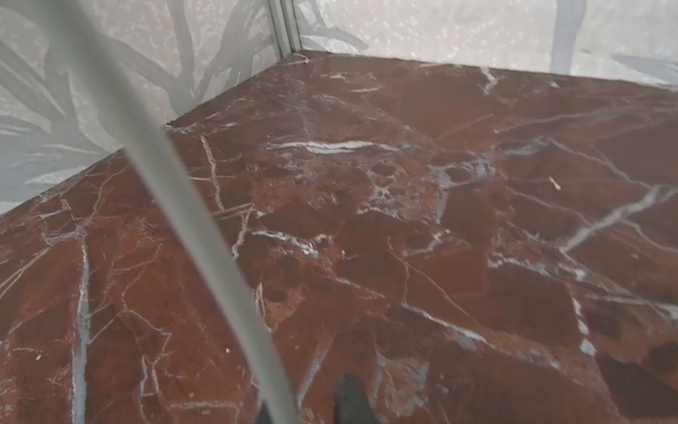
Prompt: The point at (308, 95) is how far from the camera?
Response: It's 45.3 centimeters away.

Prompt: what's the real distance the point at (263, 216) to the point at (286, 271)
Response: Estimated: 5.8 centimeters.

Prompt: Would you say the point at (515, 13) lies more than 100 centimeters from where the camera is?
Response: No

